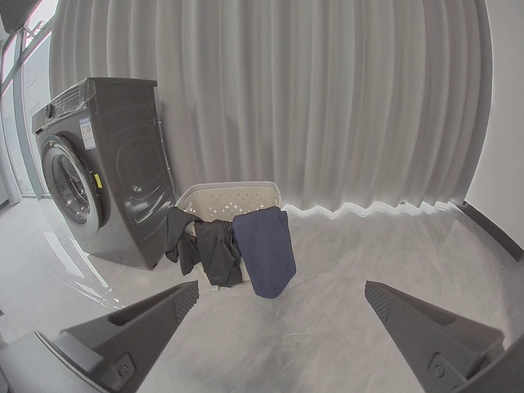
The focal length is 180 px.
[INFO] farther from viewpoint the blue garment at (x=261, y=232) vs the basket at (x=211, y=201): basket
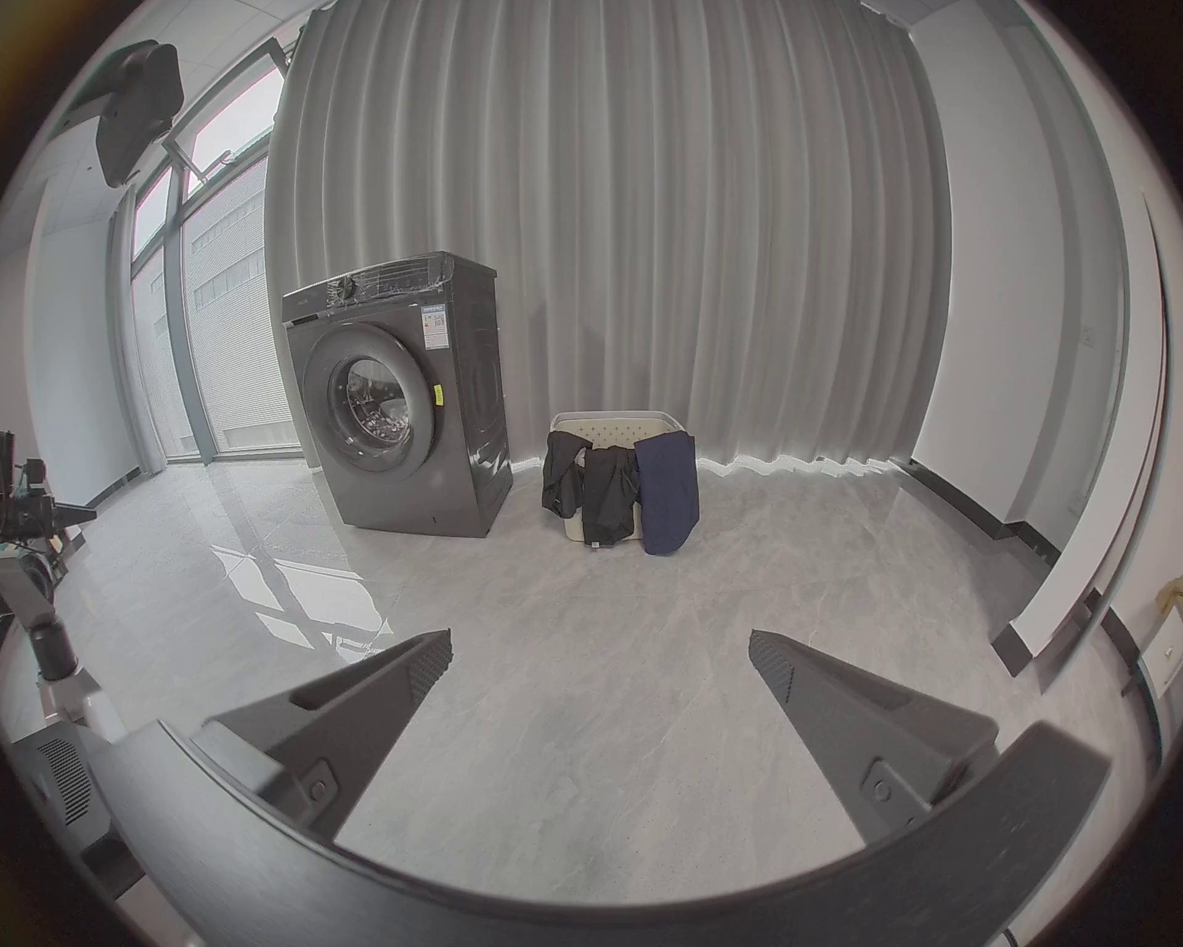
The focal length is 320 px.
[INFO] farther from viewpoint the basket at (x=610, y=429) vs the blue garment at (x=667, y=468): basket
